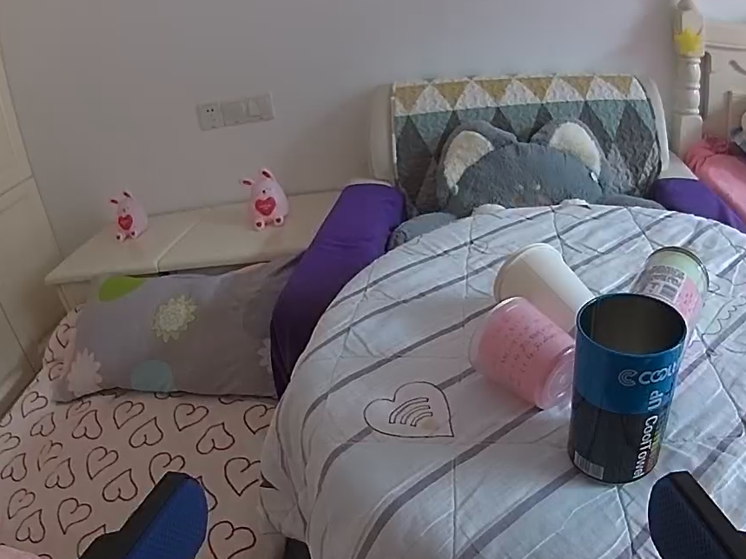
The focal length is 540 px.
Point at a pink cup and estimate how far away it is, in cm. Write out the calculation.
Pixel: (520, 348)
Edges: (508, 388), (549, 318)
Size in the image = sqrt((549 - 508)**2 + (388 - 318)**2) = 81 px
Physical size ~ 5.9 cm
Distance = focal length * physical size / size in the image = 540 * 5.9 / 81 = 39.3 cm
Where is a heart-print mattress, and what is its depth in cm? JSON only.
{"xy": [56, 477], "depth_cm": 93.2}
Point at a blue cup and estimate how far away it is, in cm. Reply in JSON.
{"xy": [631, 375], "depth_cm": 27.4}
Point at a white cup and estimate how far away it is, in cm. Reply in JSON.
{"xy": [534, 273], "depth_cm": 44.4}
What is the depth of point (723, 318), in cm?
45.5
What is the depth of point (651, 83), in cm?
123.8
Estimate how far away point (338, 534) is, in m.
0.359
